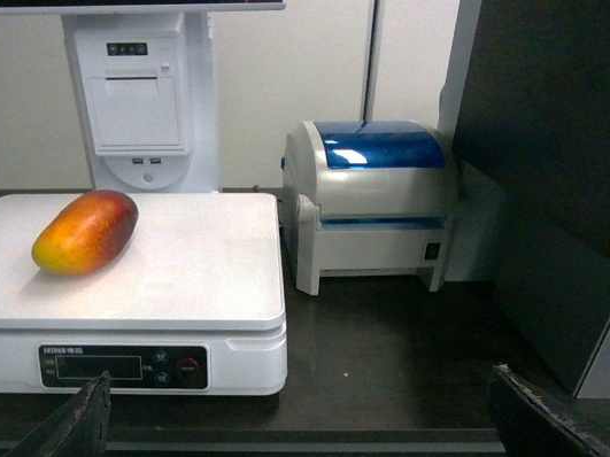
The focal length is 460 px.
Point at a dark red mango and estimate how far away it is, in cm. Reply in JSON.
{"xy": [87, 231], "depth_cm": 38.2}
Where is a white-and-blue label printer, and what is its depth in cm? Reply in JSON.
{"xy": [369, 201], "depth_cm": 48.1}
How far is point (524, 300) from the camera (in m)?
0.464
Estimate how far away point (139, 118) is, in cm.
57.7
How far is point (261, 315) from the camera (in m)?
0.357
